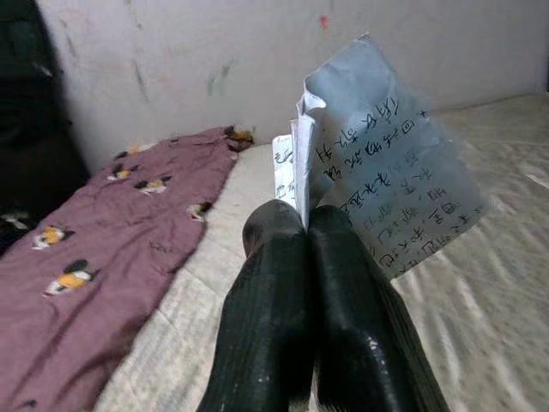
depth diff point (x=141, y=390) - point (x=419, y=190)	380 mm
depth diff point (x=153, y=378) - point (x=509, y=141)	-409 mm
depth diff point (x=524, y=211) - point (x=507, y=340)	221 mm
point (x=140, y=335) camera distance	600 mm
